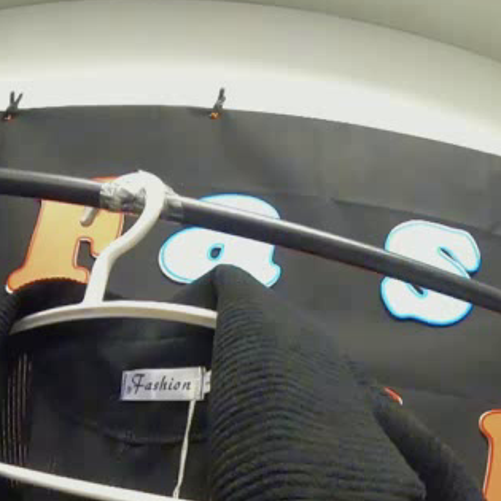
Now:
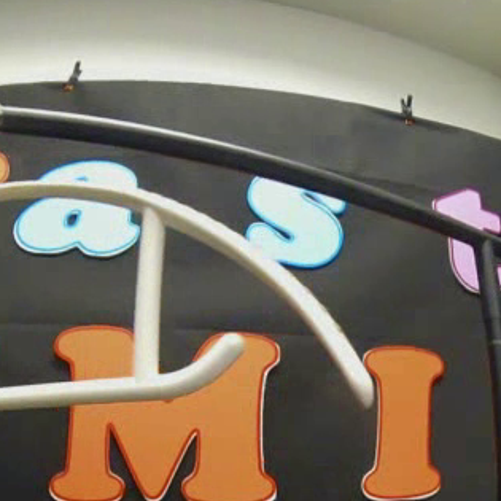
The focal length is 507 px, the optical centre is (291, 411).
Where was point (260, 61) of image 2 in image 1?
[400, 97]
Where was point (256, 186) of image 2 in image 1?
[394, 238]
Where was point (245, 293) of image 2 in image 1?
[372, 349]
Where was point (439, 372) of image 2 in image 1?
out of view
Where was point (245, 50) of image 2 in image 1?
[386, 84]
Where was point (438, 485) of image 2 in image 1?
out of view
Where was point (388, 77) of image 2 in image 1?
out of view
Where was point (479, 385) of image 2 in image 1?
out of view
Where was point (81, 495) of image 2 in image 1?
out of view
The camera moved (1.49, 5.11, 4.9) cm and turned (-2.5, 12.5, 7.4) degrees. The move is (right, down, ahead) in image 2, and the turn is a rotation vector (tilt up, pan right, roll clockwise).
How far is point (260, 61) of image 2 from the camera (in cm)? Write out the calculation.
In image 1: (400, 97)
Lens distortion: too large to triangulate
Estimated depth ≈ 150.9 cm
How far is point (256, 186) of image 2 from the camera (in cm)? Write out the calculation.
In image 1: (394, 238)
Lens distortion: too large to triangulate
Estimated depth ≈ 94.6 cm
